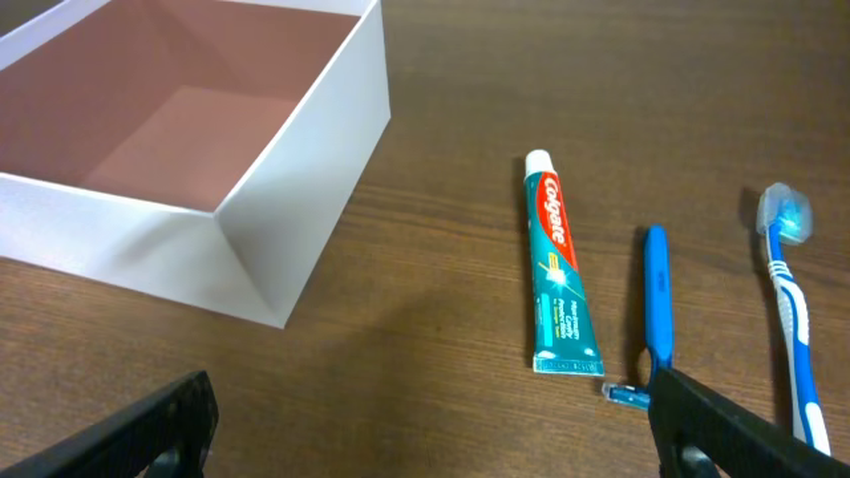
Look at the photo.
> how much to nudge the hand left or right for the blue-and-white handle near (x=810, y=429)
168 mm to the right
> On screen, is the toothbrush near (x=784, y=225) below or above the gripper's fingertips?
Above
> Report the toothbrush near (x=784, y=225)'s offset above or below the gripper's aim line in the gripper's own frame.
26 mm down
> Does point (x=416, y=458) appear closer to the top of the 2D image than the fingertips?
No
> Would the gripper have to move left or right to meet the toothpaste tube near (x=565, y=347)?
Right
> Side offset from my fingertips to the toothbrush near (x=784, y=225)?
212 mm to the right
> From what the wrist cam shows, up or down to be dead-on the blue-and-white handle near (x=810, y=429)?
Down
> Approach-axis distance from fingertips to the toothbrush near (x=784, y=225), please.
~161 mm
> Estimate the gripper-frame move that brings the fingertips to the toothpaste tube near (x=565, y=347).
70 mm to the right, then 65 mm down, then 97 mm forward
